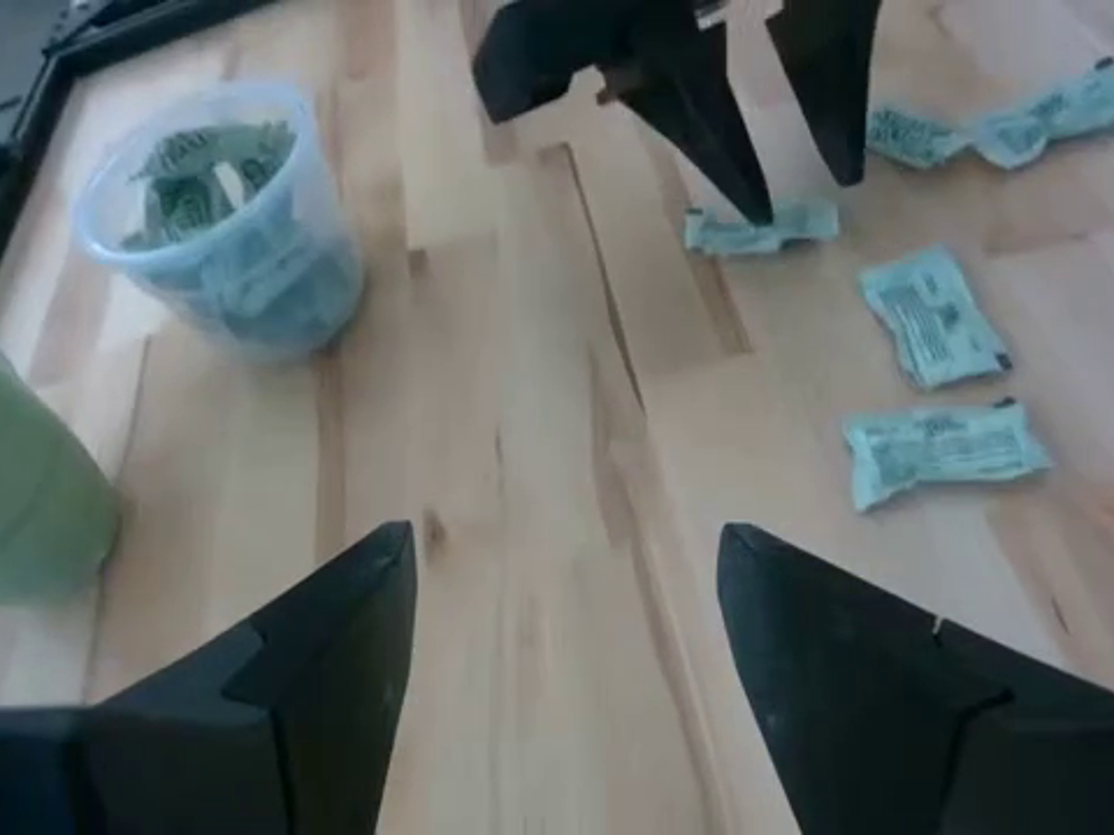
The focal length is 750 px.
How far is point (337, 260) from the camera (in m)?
0.32
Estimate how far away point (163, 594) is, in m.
0.29
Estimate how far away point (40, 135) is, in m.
0.53
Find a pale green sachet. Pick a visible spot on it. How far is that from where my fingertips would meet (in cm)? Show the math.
Where the fingertips would meet: pixel (571, 558), depth ≈ 11.0 cm
Pale green sachet: pixel (955, 441), depth ≈ 22.9 cm
Ahead = object depth - fingertip depth = 22.9 - 11.0 = 11.9 cm
Right of the fingertips ≈ 12.9 cm
Down from the fingertips ≈ -1.4 cm
Total distance = √(ahead² + right² + down²) = √(11.9² + 12.9² + (-1.4)²) = 17.6 cm
